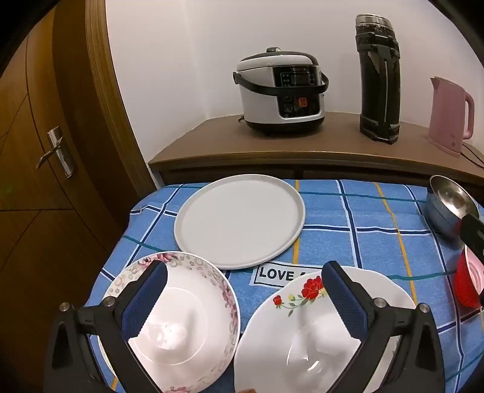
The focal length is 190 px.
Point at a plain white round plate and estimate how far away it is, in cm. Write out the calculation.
Location: (241, 220)
Edge pixels: (174, 238), (304, 205)
Apparent size = sqrt((304 - 174)**2 + (238 - 205)**2) = 134 px
Actual size ~ 19.9 cm
Distance from the camera = focal length * actual size / apparent size = 190 * 19.9 / 134 = 28.2 cm
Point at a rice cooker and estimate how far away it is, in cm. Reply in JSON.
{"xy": [283, 86], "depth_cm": 31.5}
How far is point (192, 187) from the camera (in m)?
0.373
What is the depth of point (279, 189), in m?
0.320
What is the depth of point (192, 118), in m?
0.613
